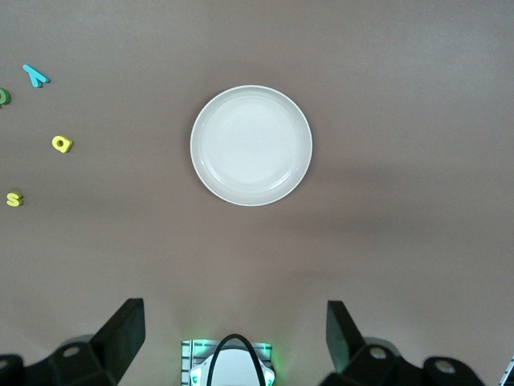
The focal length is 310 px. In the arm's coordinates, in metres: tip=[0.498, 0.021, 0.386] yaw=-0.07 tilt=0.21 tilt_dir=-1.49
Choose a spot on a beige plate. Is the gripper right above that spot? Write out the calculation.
Beige plate: pixel (252, 146)
Where the gripper would land: (242, 157)
Error right in the picture ≈ 0.018 m
Error up in the picture ≈ 0.018 m
Picture right, in the arm's axes = (cos(yaw), sin(yaw)) = (cos(-0.07), sin(-0.07)) = (0.998, -0.070)
Picture up, in the arm's axes = (-sin(yaw), cos(yaw)) = (0.070, 0.998)
Move = error right × picture right + error up × picture up = 0.018 × (0.998, -0.070) + 0.018 × (0.070, 0.998) = (0.019, 0.017) m
New position = tip + move = (0.498, 0.021) + (0.019, 0.017) = (0.517, 0.038) m
Length of the move = √(0.019² + 0.017²) = 0.025 m
Lined up (within 0.02 m)? 0.025 ≥ 0.02, so no
